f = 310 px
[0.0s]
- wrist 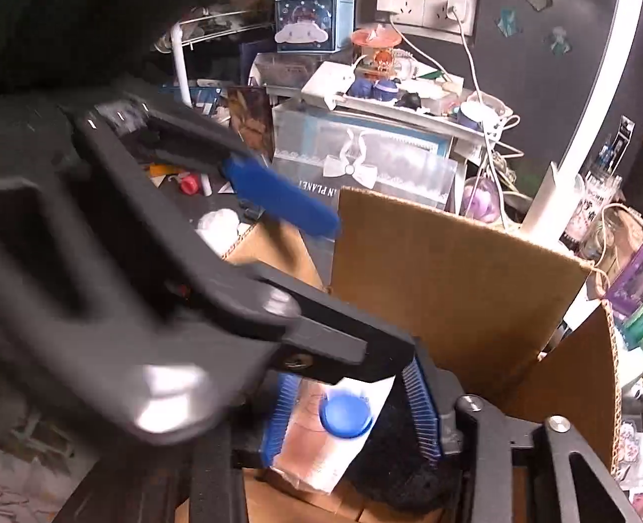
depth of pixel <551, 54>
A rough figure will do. 28 centimetres
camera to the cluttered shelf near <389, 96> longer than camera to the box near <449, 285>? yes
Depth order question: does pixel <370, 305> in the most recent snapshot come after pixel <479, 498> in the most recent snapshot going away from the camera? yes
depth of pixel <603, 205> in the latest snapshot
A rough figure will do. 29 centimetres
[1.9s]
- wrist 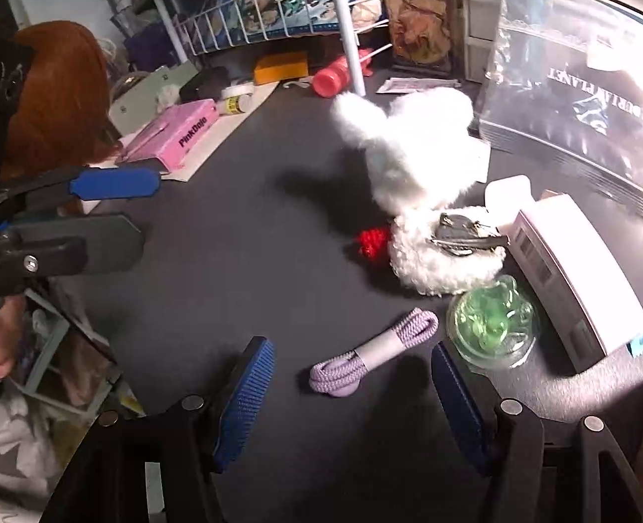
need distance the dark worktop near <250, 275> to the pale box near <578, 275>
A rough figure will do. 18 centimetres
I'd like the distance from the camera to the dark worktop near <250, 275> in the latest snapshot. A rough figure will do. 18 centimetres
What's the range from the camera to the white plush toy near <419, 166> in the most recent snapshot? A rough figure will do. 13 centimetres
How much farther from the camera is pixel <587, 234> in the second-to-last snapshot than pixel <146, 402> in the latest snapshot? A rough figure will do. 17 centimetres
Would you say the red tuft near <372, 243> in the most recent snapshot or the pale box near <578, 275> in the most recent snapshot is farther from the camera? the red tuft
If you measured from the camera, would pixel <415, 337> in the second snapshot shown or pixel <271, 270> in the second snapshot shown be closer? pixel <415, 337> in the second snapshot shown
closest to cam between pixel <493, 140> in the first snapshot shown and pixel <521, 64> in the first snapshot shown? pixel <493, 140> in the first snapshot shown
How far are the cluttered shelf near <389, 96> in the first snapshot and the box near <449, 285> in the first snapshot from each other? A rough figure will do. 27 centimetres
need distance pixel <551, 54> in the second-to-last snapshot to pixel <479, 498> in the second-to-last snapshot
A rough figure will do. 52 centimetres
